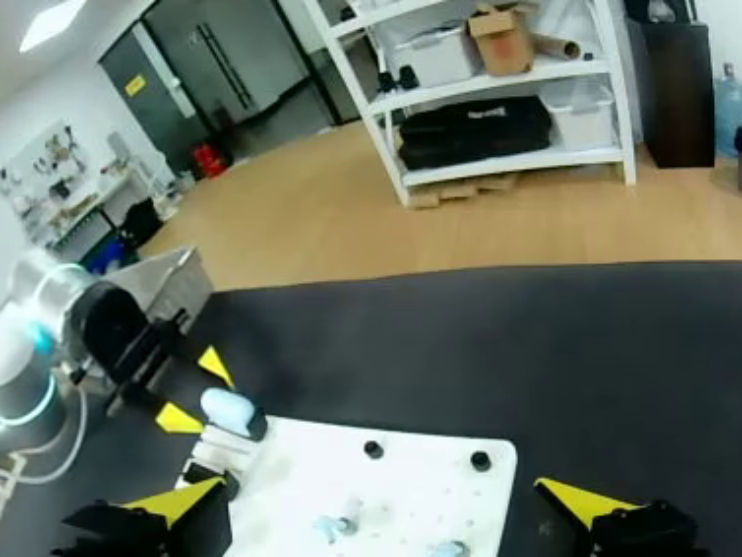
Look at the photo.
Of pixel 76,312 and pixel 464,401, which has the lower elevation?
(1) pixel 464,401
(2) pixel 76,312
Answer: 1
